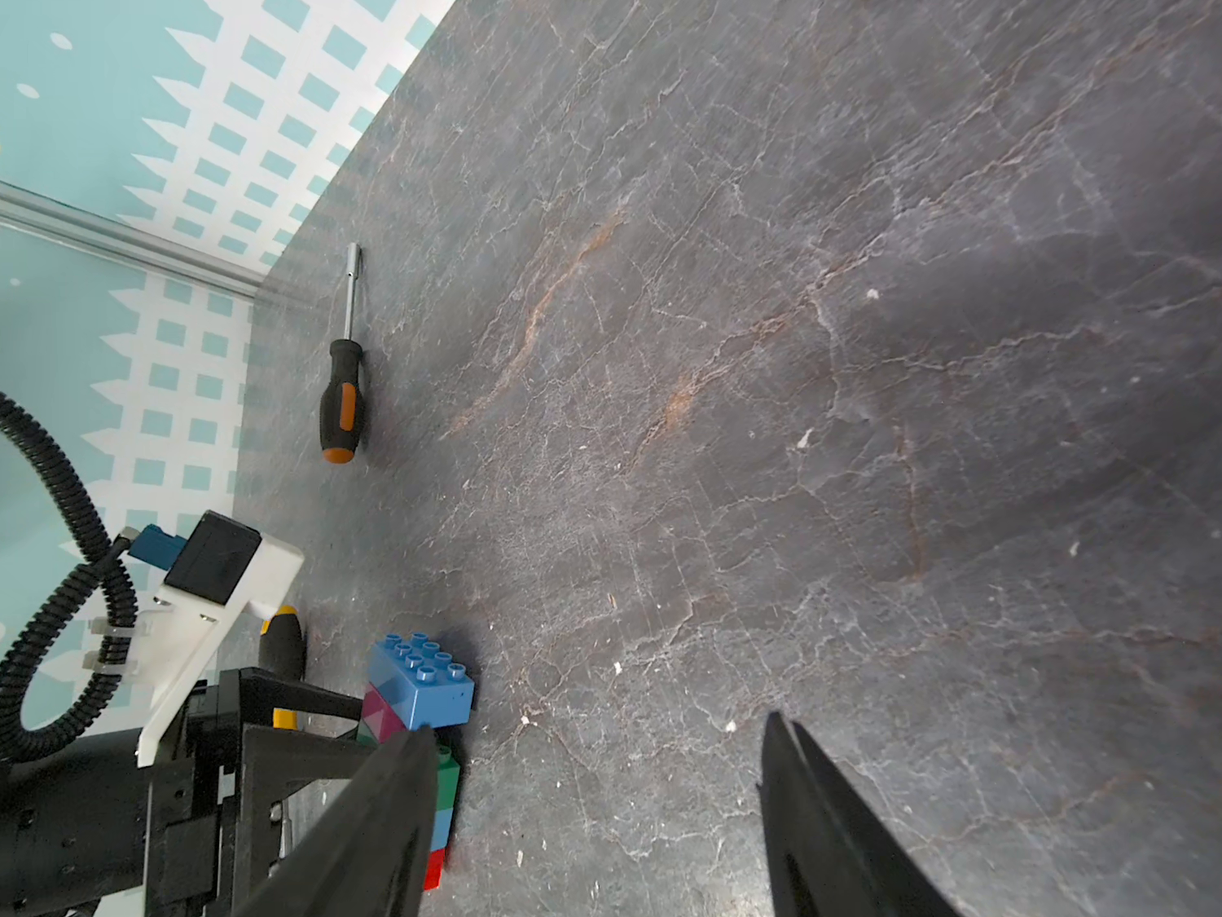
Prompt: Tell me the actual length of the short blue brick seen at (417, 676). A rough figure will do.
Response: Somewhere around 6 cm.

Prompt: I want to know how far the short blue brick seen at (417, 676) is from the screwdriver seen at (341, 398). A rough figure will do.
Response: Roughly 24 cm.

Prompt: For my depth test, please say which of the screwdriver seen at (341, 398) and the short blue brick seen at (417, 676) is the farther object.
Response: The screwdriver is the more distant one.

